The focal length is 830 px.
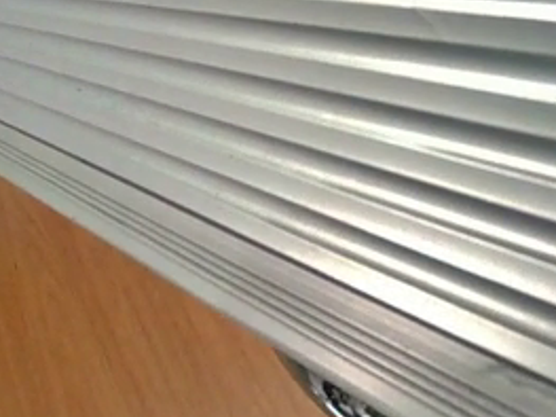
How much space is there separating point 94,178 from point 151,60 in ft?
0.060

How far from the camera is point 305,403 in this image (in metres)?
0.167

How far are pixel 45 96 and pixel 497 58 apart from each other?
6.9 centimetres

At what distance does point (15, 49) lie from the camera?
117 mm

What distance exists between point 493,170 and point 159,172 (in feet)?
0.132

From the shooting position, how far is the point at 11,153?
0.118 meters

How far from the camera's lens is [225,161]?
0.267 feet

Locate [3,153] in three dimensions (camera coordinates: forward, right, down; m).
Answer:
(0.121, -0.041, -0.008)

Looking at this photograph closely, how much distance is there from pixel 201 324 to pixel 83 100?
0.329 feet

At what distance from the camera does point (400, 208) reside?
67mm

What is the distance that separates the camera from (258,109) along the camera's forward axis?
7.7 centimetres

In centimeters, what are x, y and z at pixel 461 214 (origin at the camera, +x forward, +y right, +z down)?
(6.3, 1.3, 0.0)

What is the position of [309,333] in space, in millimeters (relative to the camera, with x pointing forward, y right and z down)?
(75, 3, 11)

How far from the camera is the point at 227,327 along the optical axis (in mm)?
186

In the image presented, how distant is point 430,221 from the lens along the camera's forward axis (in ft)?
0.213

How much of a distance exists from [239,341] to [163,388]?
0.036 meters

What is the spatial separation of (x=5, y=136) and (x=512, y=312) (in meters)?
0.085

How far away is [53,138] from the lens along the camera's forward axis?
108 millimetres
